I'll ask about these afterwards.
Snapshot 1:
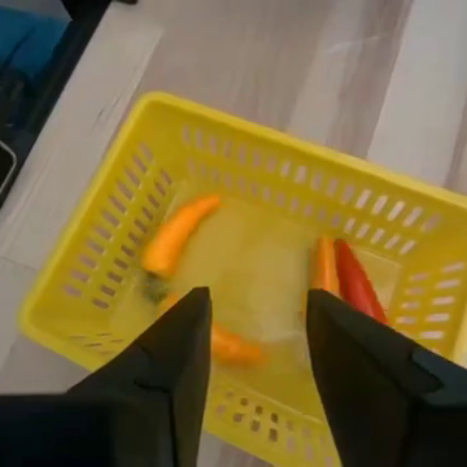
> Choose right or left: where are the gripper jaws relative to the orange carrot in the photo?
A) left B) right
B
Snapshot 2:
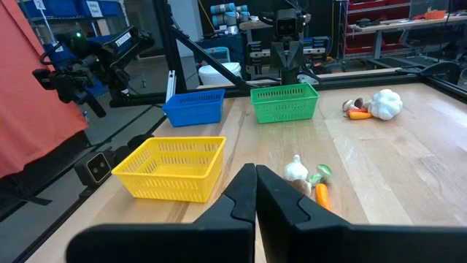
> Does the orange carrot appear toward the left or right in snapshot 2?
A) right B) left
A
